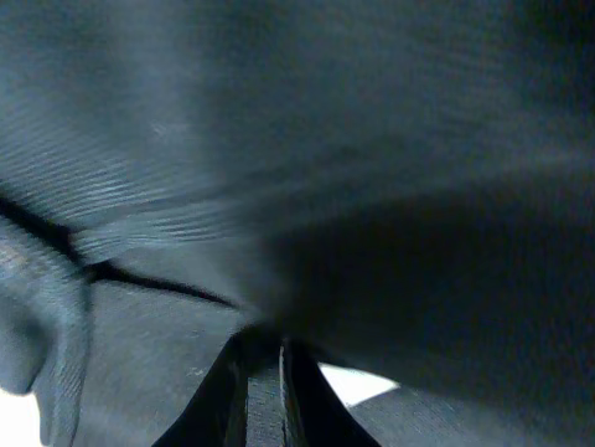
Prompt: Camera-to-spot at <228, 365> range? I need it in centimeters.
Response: 7.6 cm

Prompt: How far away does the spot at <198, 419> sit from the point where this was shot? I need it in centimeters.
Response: 5.8 cm

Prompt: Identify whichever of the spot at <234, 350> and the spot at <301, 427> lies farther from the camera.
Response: The spot at <234, 350>

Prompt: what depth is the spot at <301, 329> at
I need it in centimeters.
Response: 10.2 cm

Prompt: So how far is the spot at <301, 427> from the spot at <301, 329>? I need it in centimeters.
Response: 4.3 cm

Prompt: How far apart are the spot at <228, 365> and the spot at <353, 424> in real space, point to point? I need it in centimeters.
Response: 2.7 cm

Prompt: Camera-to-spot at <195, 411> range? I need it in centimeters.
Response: 6.0 cm

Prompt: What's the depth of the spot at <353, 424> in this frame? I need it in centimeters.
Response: 5.9 cm

